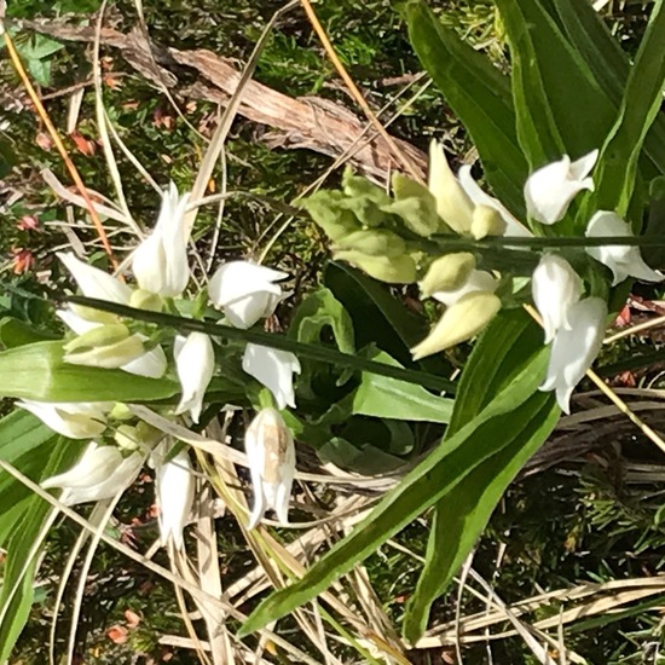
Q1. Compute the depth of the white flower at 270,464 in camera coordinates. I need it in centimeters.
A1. 28.4 centimeters.

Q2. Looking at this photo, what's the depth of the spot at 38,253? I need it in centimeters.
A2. 41.5 centimeters.

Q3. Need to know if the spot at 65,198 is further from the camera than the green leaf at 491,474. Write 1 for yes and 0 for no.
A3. 1

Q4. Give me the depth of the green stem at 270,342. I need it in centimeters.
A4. 26.7 centimeters.

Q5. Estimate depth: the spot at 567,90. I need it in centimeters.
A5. 27.2 centimeters.

